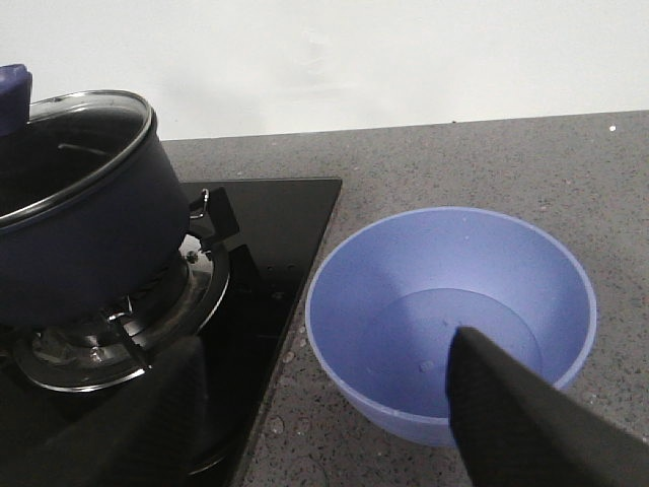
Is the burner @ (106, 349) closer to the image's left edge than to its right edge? Yes.
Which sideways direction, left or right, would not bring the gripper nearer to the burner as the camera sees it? Right.
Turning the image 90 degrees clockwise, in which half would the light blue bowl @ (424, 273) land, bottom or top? Bottom.
